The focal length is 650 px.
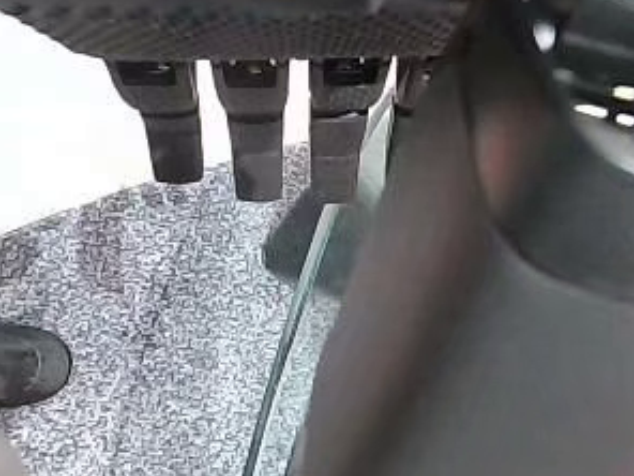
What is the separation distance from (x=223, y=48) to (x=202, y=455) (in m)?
0.56

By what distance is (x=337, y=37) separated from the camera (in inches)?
3.11

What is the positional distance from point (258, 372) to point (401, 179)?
56.9cm

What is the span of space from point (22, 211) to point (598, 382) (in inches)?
22.12

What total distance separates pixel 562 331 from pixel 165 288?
554mm

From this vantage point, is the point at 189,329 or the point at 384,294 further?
the point at 189,329

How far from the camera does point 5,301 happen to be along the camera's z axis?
1.752 feet

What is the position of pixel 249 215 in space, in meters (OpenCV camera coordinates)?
(-0.064, -0.021, 0.617)

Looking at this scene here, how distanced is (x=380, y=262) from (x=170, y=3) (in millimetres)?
35

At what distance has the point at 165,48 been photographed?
0.273ft

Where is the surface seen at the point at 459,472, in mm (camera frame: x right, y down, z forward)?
(14, 23, 64)

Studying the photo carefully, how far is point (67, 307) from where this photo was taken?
1.814ft

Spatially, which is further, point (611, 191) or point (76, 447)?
point (76, 447)

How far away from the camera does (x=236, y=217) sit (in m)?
0.61

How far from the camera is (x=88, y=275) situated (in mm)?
560

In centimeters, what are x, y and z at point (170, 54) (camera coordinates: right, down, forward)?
(-2.0, -2.5, 8.8)

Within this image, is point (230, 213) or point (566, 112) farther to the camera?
point (230, 213)

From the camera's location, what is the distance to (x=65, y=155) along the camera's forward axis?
0.56m

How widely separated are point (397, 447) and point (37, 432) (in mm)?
551

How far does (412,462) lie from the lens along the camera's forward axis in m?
0.06

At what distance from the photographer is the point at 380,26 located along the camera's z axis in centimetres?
7.5
